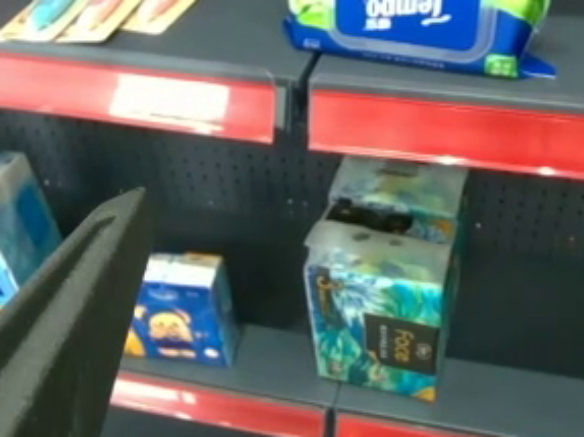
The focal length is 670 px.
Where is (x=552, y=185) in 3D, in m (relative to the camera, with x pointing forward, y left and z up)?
(0.774, -0.313, 0.038)

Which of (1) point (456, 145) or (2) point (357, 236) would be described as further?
(2) point (357, 236)

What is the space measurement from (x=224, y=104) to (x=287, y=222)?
1.531 ft

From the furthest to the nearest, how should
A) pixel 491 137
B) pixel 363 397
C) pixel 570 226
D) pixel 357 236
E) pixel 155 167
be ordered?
pixel 155 167 > pixel 570 226 > pixel 363 397 > pixel 357 236 > pixel 491 137

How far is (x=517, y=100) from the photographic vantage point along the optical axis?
1.343 ft

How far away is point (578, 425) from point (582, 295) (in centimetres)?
18.6

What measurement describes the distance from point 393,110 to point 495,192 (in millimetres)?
417

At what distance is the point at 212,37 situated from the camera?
1.635 feet

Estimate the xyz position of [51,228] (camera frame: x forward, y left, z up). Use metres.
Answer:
(0.821, 0.273, -0.013)

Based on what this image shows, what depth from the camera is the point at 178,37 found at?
0.500 m

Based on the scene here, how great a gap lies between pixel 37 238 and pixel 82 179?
0.202m

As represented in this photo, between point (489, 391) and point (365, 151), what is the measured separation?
0.395 m

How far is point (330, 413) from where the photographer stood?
70.9cm

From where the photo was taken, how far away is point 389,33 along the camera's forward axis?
0.440 meters

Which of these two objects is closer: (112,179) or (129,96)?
(129,96)

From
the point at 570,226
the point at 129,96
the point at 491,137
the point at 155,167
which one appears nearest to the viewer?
the point at 491,137

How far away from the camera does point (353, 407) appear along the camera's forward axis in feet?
2.321

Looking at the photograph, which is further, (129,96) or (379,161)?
(379,161)

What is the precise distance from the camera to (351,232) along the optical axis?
623 millimetres

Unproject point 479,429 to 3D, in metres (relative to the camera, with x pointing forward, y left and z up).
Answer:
(0.675, -0.197, -0.220)

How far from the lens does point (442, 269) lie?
596 mm

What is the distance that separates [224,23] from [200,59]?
6.1 centimetres

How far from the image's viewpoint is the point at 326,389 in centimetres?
72.6
